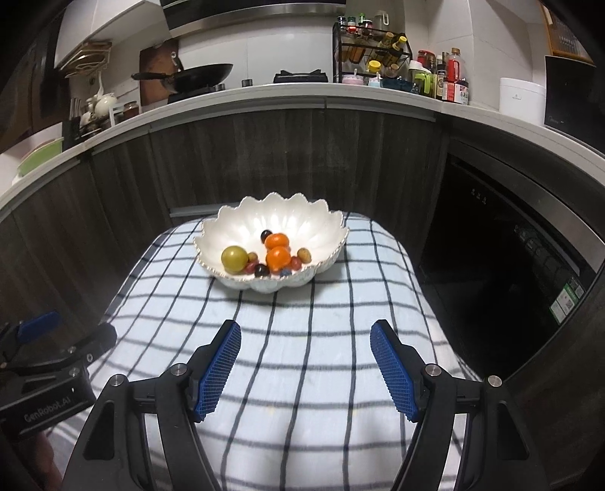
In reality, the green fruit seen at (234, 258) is 4.7 cm wide.
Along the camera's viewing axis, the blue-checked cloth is 22.3 cm out.
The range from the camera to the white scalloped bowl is 50.1 cm.
